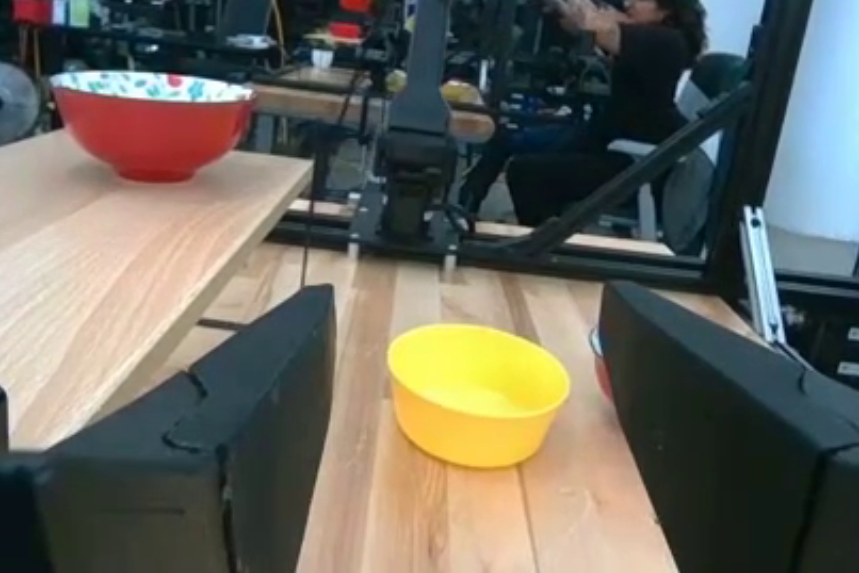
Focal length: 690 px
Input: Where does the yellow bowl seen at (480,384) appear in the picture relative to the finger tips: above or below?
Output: below
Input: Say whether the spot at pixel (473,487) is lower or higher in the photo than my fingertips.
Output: lower
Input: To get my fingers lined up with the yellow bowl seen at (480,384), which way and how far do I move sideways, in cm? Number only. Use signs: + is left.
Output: -3.9
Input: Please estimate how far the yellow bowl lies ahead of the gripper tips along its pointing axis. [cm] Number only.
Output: 33.2
